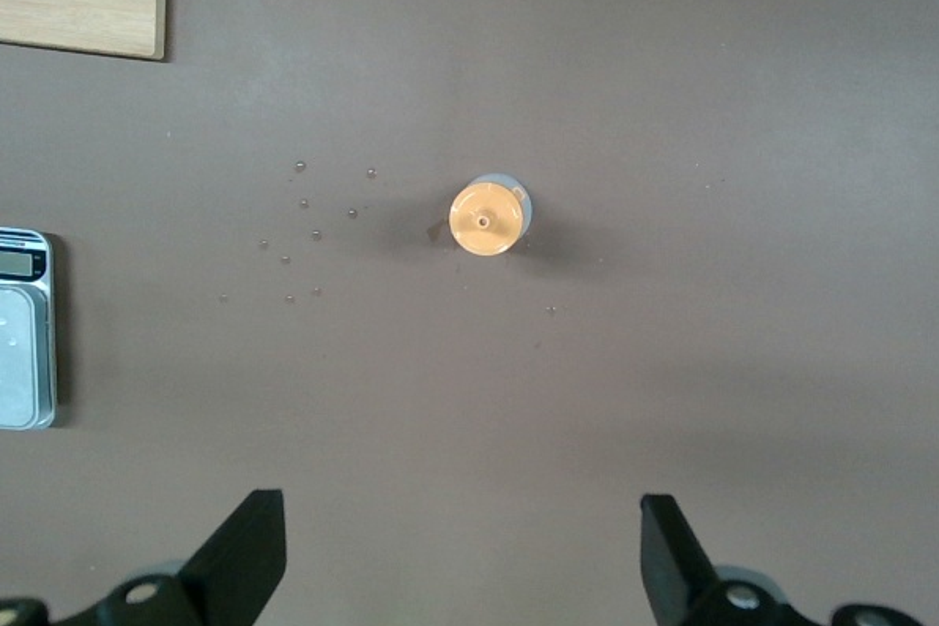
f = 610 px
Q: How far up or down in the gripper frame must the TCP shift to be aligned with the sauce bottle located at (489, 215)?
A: Approximately 7.7 centimetres up.
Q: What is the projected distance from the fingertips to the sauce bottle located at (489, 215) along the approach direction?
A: 27.5 centimetres or so.
